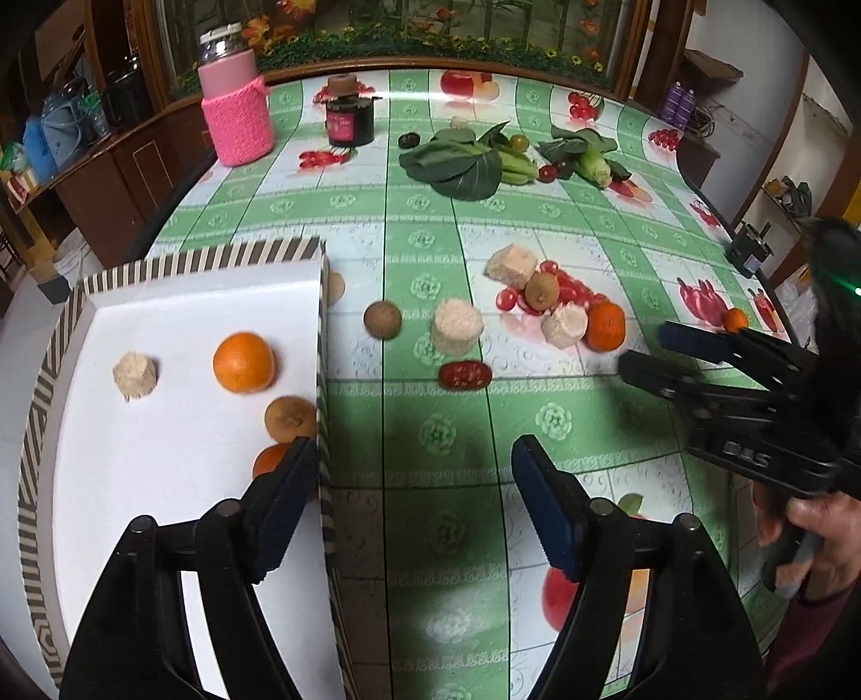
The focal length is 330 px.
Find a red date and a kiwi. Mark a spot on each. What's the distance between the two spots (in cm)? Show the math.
Red date: pixel (465, 375), depth ≈ 17.2 cm
Kiwi: pixel (382, 320), depth ≈ 18.3 cm
Offset in the image plane ≈ 5.3 cm
Depth offset = 18.3 - 17.2 = 1.1 cm
Distance = sqrt(offset in the image plane^2 + depth offset^2) = sqrt(5.3^2 + 1.1^2) = 5.4 cm
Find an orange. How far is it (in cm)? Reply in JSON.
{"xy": [606, 326], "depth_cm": 17.9}
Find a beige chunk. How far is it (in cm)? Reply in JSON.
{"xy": [134, 375], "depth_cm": 14.9}
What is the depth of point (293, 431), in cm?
14.0
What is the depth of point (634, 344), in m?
0.20
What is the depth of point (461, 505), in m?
0.15
